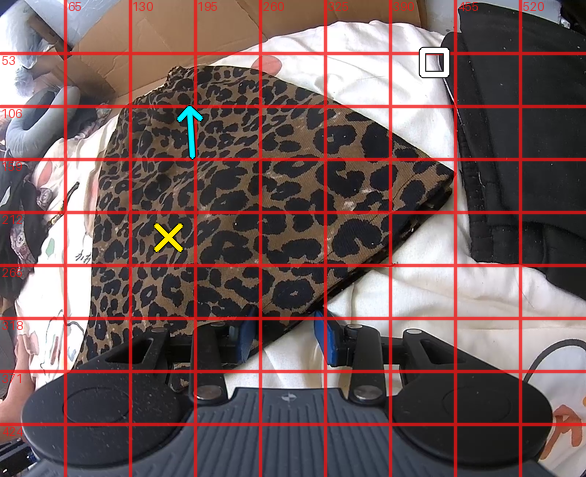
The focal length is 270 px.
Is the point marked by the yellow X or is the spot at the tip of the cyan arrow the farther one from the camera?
The spot at the tip of the cyan arrow.
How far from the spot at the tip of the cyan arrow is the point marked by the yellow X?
155 mm.
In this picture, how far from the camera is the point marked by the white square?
171 mm.
